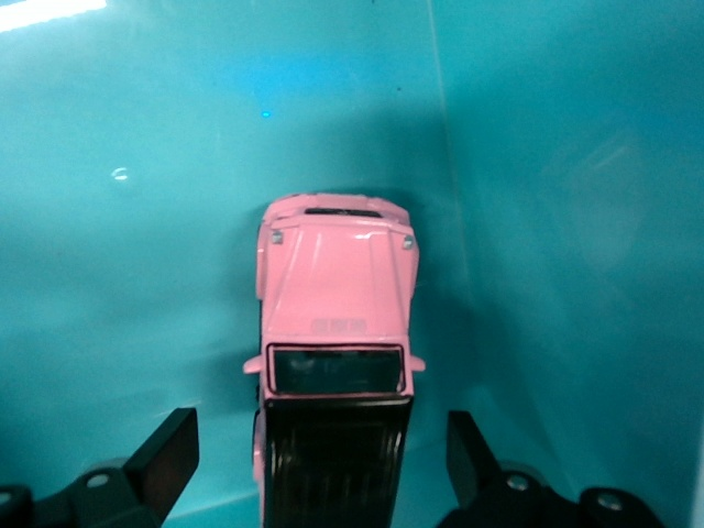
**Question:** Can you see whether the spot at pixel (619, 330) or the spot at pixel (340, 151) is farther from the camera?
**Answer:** spot at pixel (340, 151)

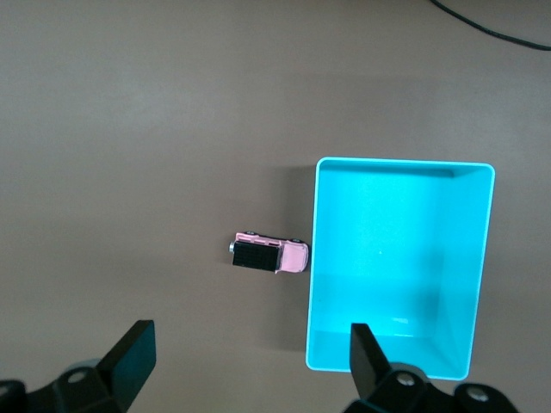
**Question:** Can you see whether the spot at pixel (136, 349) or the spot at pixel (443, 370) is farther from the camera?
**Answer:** spot at pixel (443, 370)

